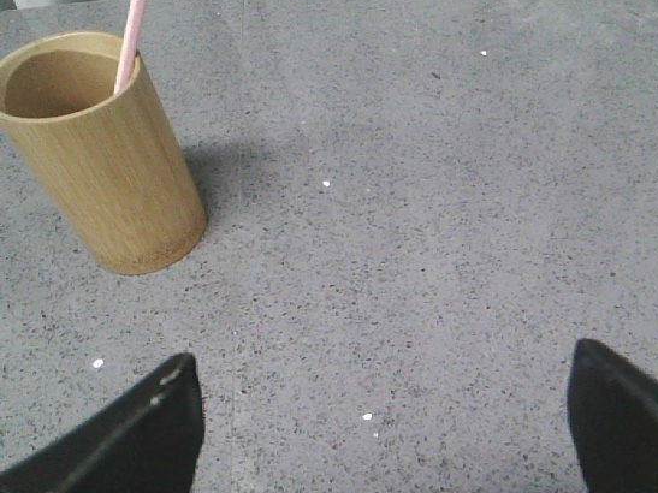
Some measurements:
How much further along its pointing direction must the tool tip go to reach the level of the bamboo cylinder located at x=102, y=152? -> The remaining forward travel before the fingers are even with the bamboo cylinder located at x=102, y=152 is 7.9 in.
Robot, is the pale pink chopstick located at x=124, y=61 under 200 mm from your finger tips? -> nope
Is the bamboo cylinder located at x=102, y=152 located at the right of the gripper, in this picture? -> nope
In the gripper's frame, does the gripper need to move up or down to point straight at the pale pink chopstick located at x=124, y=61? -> For pointing at the pale pink chopstick located at x=124, y=61, the required vertical shift in the end effector's frame is up.
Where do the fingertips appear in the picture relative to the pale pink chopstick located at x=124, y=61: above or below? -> In the picture, the fingertips are below the pale pink chopstick located at x=124, y=61.
